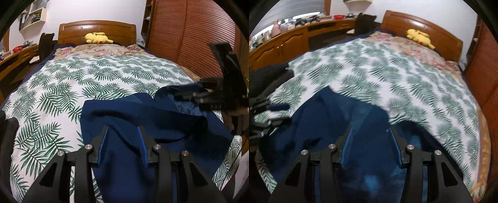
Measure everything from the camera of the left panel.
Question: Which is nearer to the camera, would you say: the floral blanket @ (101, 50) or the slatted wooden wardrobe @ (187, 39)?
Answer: the slatted wooden wardrobe

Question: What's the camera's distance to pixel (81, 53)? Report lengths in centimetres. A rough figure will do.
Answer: about 94 centimetres

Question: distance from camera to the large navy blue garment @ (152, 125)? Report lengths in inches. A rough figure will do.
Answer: about 8 inches

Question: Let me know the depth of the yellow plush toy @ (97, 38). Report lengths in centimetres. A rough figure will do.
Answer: about 120 centimetres

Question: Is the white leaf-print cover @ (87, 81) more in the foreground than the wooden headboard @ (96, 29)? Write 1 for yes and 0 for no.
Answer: 1

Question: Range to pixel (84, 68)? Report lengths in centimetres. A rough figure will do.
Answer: about 48 centimetres

